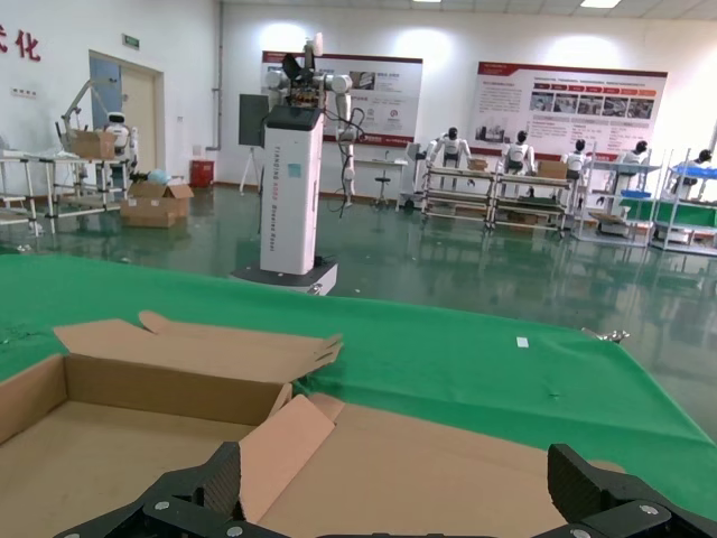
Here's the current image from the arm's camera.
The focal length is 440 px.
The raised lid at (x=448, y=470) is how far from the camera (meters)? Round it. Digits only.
0.4
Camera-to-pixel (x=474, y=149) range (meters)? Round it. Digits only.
6.3
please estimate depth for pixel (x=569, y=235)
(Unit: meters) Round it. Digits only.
5.6
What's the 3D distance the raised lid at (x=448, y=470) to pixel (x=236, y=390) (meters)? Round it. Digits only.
0.2
